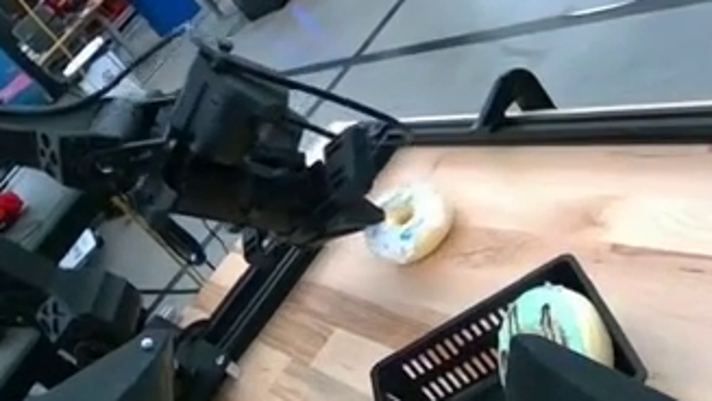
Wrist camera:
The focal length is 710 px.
Width of the donut at column 408, row 227 please. Measure in cm.
My estimate is 6.0 cm.

